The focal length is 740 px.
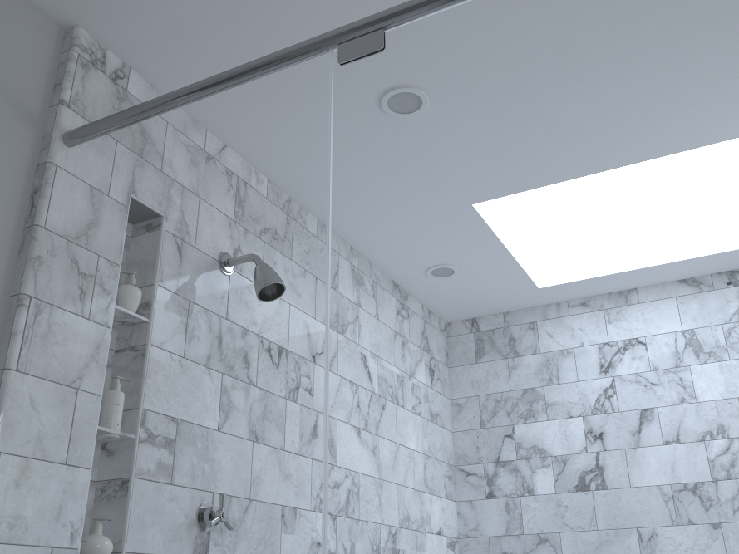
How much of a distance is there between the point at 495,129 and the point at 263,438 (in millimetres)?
2802

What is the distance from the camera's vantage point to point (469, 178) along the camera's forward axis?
5664 millimetres

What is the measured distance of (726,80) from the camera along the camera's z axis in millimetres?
4979

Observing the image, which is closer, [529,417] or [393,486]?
[393,486]

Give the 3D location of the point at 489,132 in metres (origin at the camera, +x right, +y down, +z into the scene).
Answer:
(0.90, -1.09, 5.54)

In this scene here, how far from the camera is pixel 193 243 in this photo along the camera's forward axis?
5.46m

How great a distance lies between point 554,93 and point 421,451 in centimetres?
280

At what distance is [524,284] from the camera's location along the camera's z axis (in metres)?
6.00

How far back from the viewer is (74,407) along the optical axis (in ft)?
15.1

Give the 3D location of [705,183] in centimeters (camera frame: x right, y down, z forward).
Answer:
(269, -75, 584)

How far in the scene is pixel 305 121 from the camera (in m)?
5.82

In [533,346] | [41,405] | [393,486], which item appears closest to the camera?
[41,405]

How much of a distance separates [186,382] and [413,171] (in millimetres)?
2334

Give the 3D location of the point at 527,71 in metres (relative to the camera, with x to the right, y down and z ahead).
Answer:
(1.16, -1.51, 5.38)

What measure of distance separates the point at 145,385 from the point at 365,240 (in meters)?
2.13

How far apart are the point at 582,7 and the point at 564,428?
120 inches

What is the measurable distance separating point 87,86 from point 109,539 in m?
3.06

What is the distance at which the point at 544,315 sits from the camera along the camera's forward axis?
19.9 ft

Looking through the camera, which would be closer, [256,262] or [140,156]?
[256,262]

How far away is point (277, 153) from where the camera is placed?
5.90 metres

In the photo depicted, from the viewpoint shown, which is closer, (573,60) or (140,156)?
(573,60)

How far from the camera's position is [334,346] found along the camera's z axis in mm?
5458

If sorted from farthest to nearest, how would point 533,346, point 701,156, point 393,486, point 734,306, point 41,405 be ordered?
point 533,346, point 734,306, point 393,486, point 41,405, point 701,156
